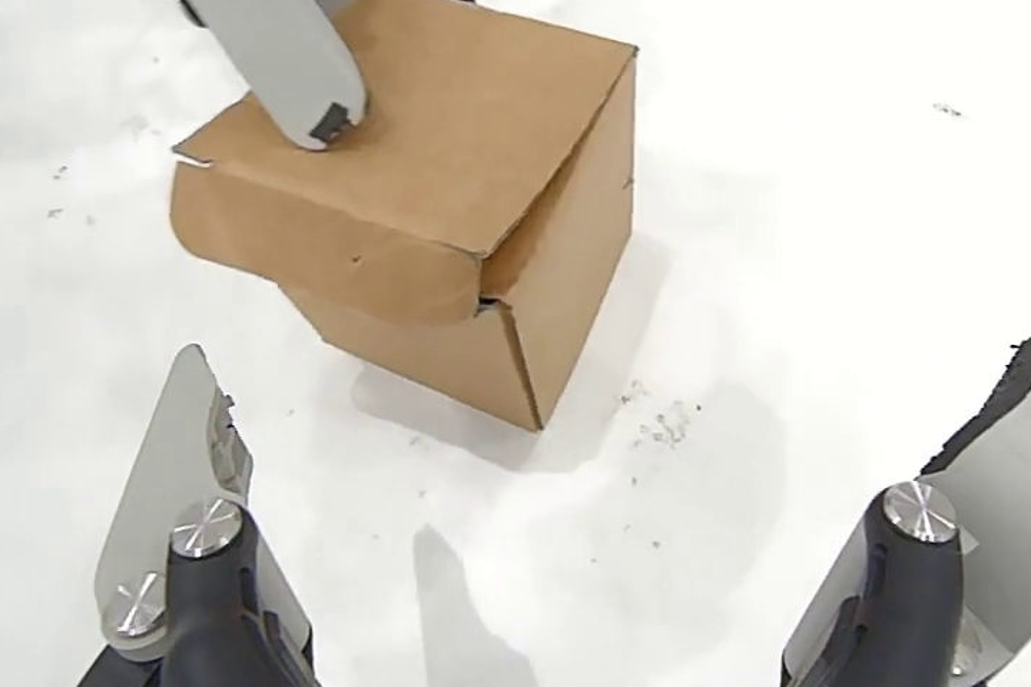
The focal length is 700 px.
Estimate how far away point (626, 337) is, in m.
0.22
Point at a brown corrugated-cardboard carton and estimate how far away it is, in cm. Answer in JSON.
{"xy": [453, 241], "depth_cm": 13.8}
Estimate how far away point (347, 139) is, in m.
0.15
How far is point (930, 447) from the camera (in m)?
0.20
